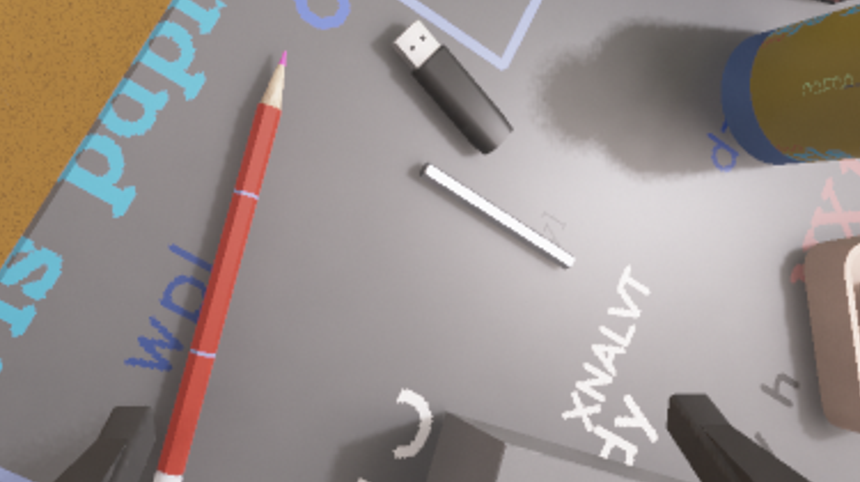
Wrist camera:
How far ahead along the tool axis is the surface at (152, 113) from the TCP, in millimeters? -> approximately 89 mm
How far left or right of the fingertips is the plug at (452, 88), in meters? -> right: 0.021 m
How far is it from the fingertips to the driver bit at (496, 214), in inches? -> approximately 4.5 in
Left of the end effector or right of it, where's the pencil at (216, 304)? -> left
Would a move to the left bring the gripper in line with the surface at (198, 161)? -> yes
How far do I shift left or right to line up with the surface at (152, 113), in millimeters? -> left: 74 mm
